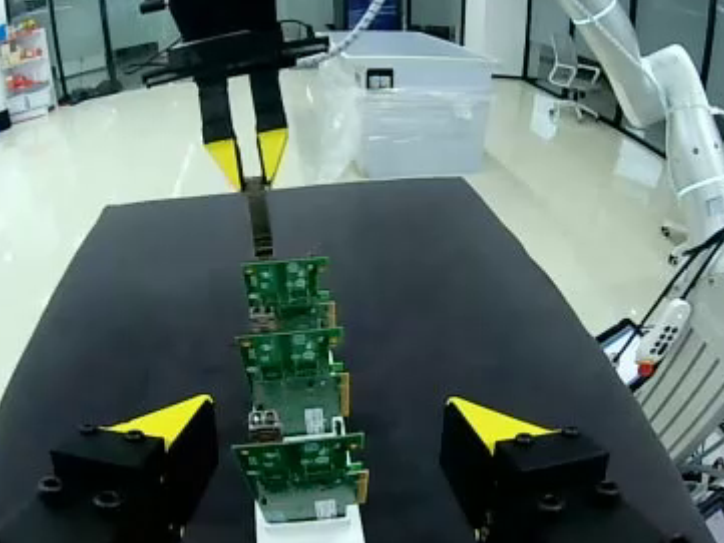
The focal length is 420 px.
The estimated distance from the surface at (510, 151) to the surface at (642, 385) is 278 centimeters.
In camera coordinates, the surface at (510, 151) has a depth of 312 centimeters.
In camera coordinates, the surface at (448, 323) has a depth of 48 centimeters.
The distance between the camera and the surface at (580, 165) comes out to 300 centimeters.
